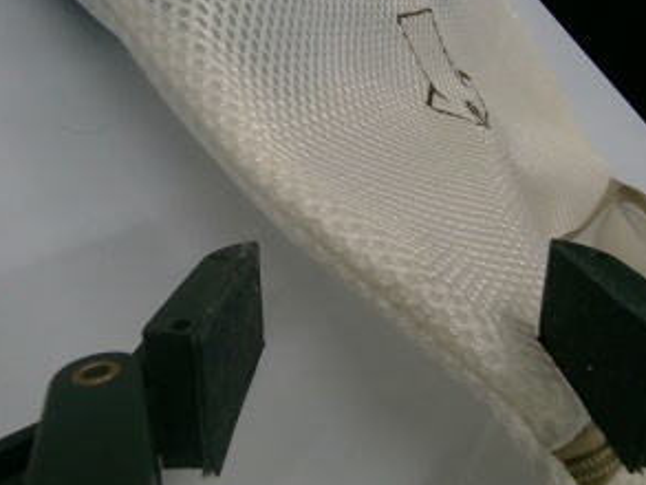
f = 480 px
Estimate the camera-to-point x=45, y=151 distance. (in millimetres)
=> About 132 millimetres
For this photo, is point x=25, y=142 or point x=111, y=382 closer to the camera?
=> Point x=111, y=382
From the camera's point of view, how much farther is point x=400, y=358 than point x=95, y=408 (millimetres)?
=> About 99 millimetres
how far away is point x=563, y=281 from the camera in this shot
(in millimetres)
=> About 90 millimetres
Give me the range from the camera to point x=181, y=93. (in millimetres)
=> About 100 millimetres
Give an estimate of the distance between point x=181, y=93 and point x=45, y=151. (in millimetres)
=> About 55 millimetres
